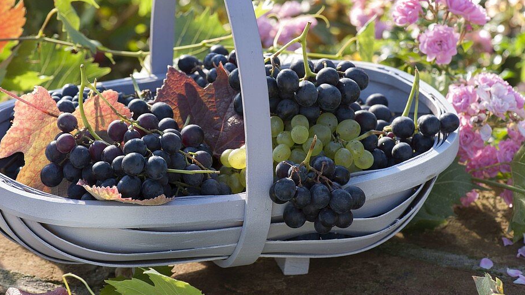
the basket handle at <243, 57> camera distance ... 690 mm.
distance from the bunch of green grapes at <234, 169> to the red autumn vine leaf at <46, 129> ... 153 mm.
